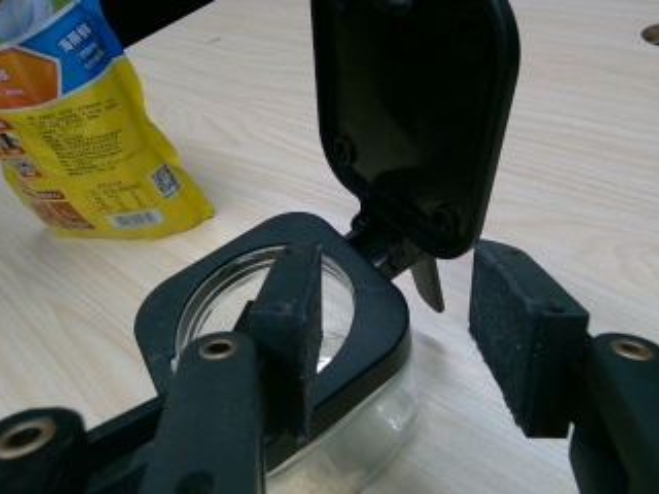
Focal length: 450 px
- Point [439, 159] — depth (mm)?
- ~113 mm
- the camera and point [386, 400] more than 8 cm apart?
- yep
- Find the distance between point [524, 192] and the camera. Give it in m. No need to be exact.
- ~0.26 m
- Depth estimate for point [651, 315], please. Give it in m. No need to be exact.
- ~0.20 m
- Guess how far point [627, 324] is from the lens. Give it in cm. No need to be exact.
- ~20 cm
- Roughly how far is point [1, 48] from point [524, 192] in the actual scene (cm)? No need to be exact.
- ~28 cm
